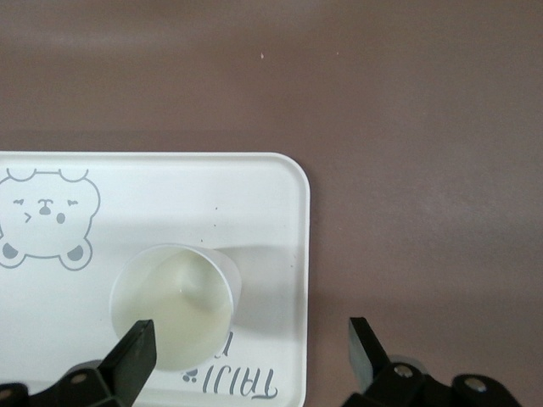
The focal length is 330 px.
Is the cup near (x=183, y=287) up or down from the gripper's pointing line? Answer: down
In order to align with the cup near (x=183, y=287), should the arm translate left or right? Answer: left
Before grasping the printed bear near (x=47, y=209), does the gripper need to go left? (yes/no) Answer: yes
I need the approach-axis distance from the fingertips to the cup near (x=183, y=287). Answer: 112 mm
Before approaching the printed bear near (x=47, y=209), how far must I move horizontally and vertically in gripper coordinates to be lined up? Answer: left 190 mm and up 40 mm
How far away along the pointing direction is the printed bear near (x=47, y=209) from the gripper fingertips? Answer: 135 mm
